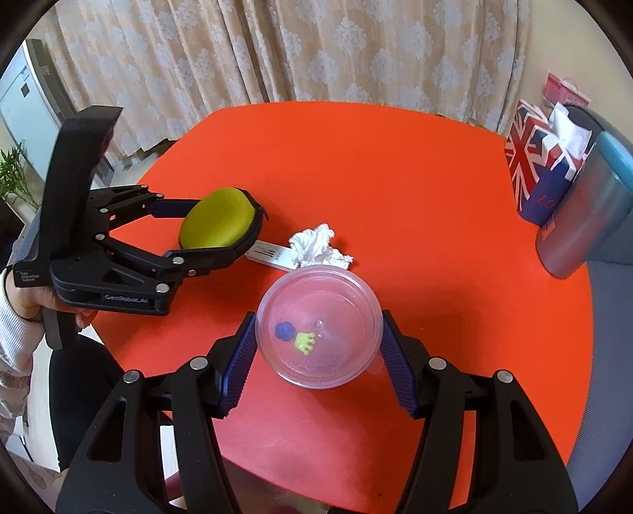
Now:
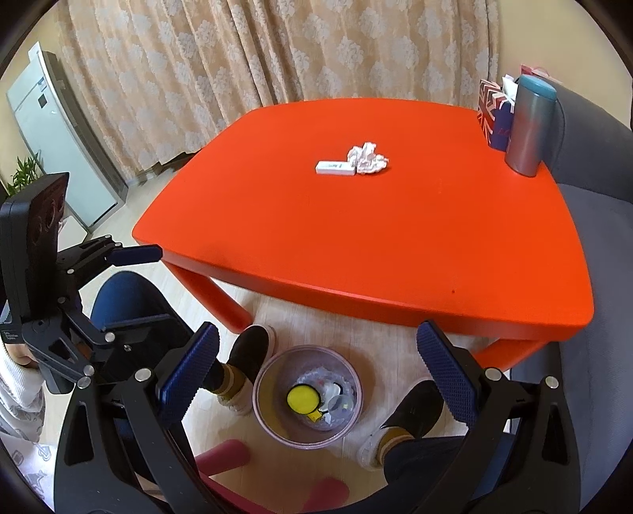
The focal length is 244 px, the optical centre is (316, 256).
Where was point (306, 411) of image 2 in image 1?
hidden
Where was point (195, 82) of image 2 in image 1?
[176, 65]
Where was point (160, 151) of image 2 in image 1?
[142, 137]
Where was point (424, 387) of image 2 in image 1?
hidden
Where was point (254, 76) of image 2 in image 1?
[238, 59]
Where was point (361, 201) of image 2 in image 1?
hidden
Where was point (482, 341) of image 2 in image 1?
hidden
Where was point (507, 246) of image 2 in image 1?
hidden
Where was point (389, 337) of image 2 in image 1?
hidden
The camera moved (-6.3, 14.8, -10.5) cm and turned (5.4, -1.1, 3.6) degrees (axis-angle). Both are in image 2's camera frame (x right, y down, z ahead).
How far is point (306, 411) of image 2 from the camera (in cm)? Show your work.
In image 1: hidden, so can't triangulate
Estimated depth ≈ 48.1 cm
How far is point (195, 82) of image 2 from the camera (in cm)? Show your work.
In image 1: (176, 65)
Lens distortion: too large to triangulate
Estimated depth ≈ 97.1 cm
